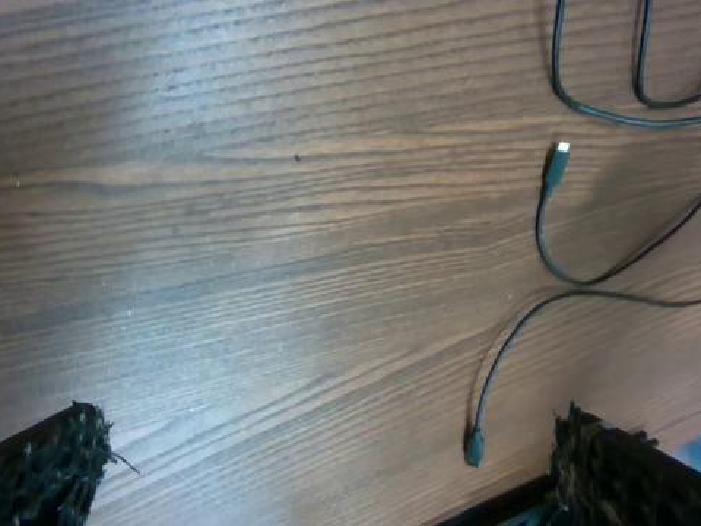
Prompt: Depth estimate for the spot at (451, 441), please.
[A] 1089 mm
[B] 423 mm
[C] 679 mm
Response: B

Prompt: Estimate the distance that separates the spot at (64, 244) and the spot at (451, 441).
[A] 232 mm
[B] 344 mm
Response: B

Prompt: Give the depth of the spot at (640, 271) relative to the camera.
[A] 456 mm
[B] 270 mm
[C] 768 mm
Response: A

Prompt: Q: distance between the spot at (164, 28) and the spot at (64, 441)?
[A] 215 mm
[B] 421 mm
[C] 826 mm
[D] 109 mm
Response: A

